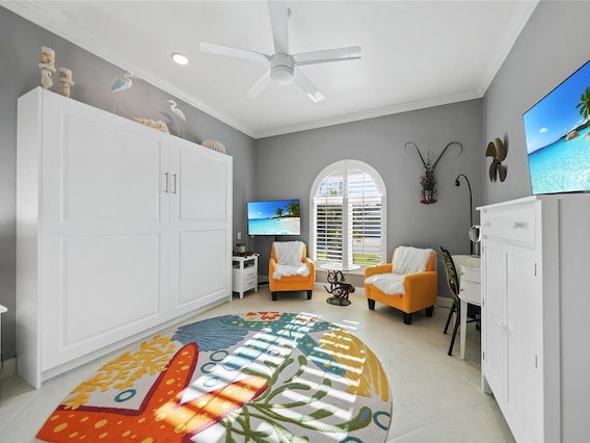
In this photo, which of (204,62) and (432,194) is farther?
(432,194)

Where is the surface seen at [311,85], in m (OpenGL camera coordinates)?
(0.16, 1.29, -2.36)

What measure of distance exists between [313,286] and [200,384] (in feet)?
7.37

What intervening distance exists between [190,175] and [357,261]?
2.76m

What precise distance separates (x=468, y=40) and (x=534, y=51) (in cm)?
63

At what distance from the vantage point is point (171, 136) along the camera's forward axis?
2768 millimetres

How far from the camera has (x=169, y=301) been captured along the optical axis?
2.75 metres

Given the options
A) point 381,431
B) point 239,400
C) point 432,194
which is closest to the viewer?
point 381,431

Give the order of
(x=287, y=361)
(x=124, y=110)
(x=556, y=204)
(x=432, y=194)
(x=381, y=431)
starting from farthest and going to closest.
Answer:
(x=432, y=194), (x=124, y=110), (x=287, y=361), (x=381, y=431), (x=556, y=204)

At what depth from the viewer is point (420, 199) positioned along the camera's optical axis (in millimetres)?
3581

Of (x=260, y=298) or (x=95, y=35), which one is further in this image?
(x=260, y=298)

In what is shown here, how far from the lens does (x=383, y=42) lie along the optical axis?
92.7 inches

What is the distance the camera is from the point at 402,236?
12.1 feet

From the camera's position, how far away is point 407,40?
233cm

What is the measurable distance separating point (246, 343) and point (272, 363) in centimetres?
44

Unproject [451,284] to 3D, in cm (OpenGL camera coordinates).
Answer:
(149, -60, -232)

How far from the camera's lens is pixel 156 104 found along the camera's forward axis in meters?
3.05

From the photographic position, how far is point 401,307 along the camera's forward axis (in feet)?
9.33

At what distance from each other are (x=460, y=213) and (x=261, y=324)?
9.76 feet

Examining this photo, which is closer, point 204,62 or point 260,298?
point 204,62

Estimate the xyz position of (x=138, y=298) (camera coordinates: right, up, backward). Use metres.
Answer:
(-1.52, -0.75, -2.44)

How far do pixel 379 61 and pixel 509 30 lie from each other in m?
1.10

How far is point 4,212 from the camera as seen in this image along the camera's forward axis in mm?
1901
